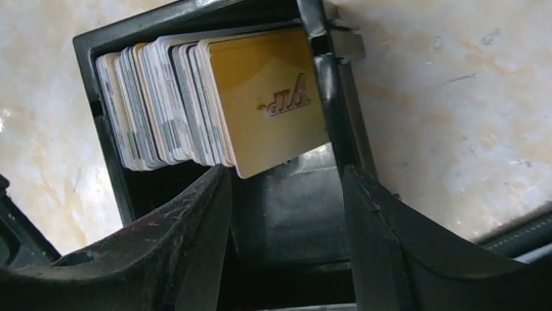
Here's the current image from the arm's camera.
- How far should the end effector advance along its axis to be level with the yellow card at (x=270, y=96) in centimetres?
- About 5.1 cm
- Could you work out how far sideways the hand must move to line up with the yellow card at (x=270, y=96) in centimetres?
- 0.9 cm to the left
